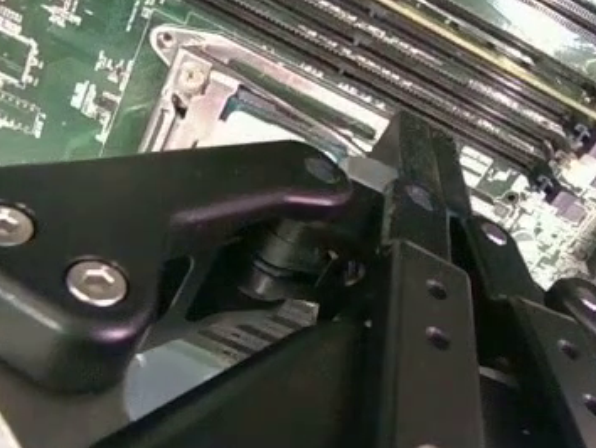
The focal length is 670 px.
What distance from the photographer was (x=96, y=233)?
79 mm

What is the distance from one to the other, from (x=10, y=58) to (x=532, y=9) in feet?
0.556

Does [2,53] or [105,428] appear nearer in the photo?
[105,428]

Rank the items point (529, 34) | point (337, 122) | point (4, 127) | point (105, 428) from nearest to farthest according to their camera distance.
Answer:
1. point (105, 428)
2. point (529, 34)
3. point (337, 122)
4. point (4, 127)

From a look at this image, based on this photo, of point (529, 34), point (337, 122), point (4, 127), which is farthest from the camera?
point (4, 127)

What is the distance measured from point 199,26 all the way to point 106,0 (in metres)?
0.030

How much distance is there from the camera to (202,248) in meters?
0.095

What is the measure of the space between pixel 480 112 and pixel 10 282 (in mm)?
171

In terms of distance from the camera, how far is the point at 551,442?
78 mm

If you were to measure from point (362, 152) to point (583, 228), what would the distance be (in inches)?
3.34

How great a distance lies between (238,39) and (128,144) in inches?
2.20

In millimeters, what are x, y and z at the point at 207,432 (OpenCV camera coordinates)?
(-9, 20, 67)

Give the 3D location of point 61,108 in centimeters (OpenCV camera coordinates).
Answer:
(-8.0, -4.0, 23.4)

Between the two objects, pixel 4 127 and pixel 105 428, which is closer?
pixel 105 428

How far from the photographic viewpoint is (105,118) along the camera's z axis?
0.768ft

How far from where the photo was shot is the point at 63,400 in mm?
72

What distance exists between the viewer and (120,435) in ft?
0.214

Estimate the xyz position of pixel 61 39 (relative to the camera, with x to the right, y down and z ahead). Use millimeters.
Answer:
(-76, -60, 222)

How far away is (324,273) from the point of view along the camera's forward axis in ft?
0.368

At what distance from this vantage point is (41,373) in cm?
7.1

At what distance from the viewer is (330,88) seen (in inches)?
8.49

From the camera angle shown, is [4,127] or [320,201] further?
[4,127]

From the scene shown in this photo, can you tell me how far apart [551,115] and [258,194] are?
141 millimetres
